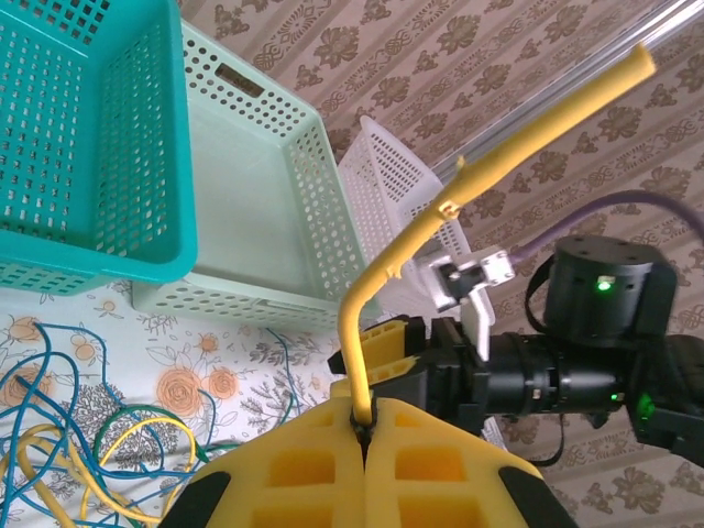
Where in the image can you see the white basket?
(384, 182)

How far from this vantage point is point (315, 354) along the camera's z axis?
49.4 centimetres

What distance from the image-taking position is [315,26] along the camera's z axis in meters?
0.57

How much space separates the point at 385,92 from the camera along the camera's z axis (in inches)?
28.20

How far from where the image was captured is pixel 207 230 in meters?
0.46

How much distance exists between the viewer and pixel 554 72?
79.8 centimetres

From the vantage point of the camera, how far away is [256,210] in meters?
0.54

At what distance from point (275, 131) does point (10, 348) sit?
45.3 centimetres

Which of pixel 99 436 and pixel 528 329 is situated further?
pixel 528 329

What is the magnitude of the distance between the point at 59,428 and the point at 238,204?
30.7cm

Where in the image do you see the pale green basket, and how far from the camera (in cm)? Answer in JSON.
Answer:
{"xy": [264, 221], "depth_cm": 53.8}

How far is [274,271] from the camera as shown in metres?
0.51

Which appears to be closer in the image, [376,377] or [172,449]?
[376,377]

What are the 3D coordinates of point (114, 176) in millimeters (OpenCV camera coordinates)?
(-204, -75, 360)

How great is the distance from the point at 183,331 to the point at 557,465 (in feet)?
2.26

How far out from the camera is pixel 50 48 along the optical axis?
0.41 metres

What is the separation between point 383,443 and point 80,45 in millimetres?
523

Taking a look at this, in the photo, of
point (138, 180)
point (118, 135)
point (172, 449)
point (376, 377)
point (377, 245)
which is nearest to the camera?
point (376, 377)

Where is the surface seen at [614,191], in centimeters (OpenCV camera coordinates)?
(46.2, -13.0, 75.8)
